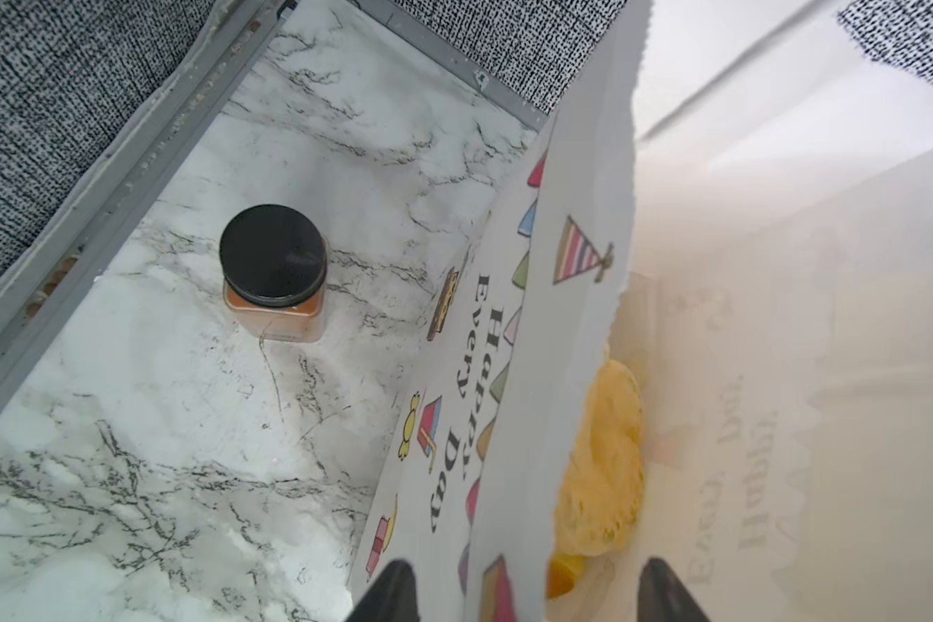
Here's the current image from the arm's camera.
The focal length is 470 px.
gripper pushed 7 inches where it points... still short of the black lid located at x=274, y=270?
No
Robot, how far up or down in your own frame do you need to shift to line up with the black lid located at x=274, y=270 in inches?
About 0.4 inches up.
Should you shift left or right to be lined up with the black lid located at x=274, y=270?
Left!
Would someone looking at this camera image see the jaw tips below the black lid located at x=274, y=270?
Yes.
